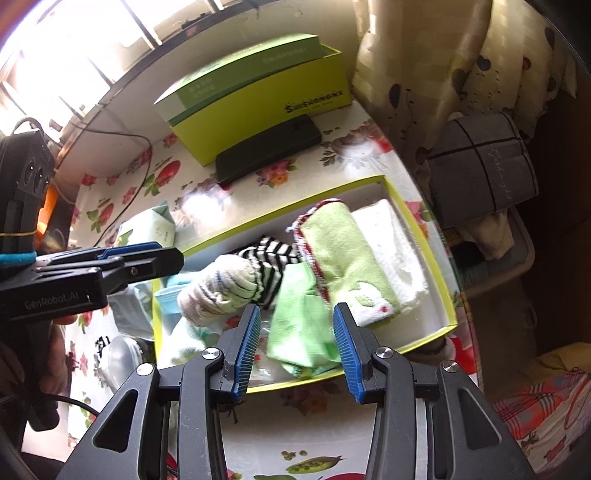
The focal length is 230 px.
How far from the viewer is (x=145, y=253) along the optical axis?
0.405ft

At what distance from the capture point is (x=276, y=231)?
233 mm

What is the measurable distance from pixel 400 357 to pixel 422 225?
162 mm

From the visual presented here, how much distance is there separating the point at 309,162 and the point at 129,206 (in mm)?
400

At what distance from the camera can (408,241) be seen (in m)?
0.18

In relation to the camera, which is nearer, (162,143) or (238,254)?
(238,254)

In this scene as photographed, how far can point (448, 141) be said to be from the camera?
0.37 meters

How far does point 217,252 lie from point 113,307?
6.83 inches

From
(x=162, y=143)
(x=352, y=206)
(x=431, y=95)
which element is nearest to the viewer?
(x=352, y=206)

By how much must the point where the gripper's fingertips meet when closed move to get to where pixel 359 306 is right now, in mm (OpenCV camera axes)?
(43, 1, 17)

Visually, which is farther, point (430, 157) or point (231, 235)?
point (430, 157)

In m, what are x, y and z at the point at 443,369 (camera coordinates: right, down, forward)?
(0.055, 0.044, 0.063)

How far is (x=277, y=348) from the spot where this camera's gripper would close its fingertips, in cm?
6.0

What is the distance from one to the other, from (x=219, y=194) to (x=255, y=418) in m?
0.28

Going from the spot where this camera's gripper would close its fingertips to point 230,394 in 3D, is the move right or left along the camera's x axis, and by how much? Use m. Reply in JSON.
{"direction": "left", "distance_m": 0.023}

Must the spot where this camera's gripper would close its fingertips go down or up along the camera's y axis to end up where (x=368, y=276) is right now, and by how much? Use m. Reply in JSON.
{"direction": "up", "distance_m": 0.019}

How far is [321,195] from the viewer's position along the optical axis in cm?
21.1

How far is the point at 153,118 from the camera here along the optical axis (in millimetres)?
389

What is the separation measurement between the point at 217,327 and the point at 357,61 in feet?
1.35

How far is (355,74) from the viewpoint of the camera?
28.5 centimetres

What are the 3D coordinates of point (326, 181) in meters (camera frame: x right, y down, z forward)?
(0.037, -0.081, 0.256)

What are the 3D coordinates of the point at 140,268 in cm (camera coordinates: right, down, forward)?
(-9.4, 1.1, 11.5)

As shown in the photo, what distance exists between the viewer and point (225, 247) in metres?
0.24

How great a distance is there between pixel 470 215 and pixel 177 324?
55.3 centimetres

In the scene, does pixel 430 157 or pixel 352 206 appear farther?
pixel 430 157

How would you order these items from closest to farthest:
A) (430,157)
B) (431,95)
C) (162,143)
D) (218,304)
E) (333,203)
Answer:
1. (218,304)
2. (333,203)
3. (431,95)
4. (430,157)
5. (162,143)

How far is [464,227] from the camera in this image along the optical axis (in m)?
0.41
